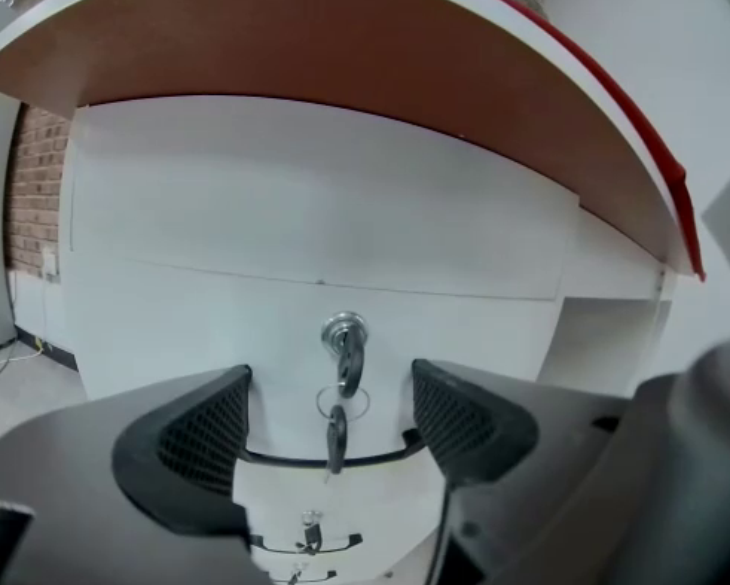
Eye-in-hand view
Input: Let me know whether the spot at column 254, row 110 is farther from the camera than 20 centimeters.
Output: No
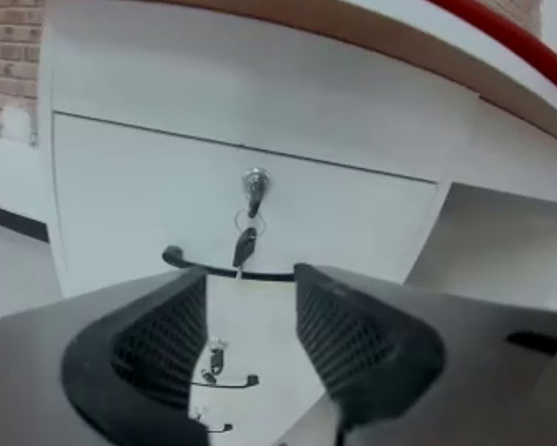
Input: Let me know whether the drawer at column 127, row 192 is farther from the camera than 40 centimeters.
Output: No
